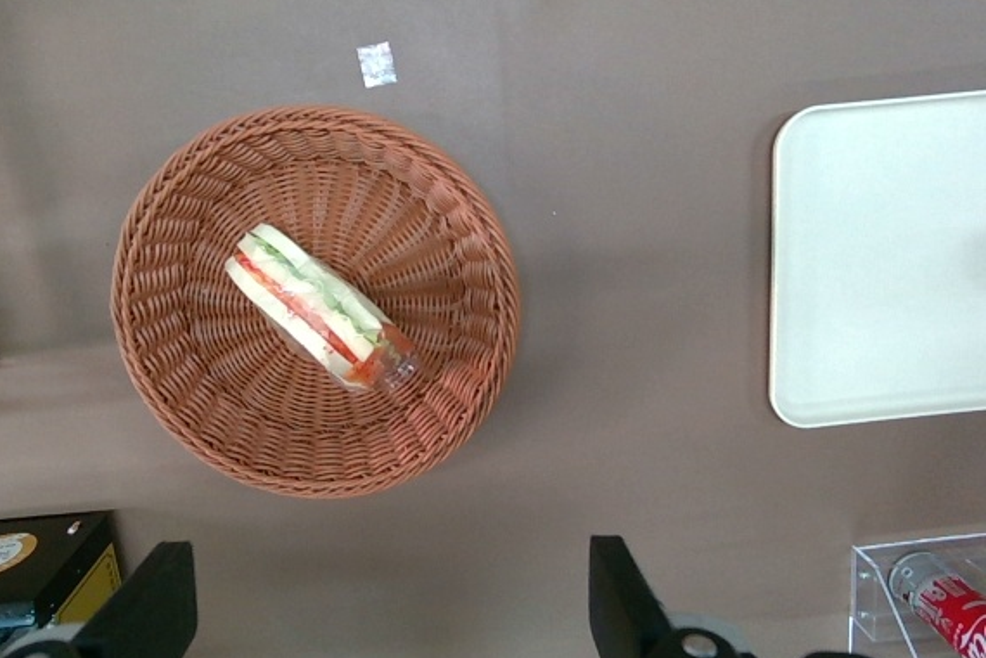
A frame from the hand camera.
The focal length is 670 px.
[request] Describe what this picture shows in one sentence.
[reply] A sandwich lies in a round brown woven basket on a grey-brown surface, with a pale tray to the right, a red can in a clear container at the lower right, a dark box at the lower left, and black gripper fingers at the bottom edge.
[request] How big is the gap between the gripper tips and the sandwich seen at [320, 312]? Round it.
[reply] about 29 cm
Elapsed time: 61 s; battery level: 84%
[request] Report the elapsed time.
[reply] 61 seconds
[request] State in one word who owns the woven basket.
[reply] Unknown
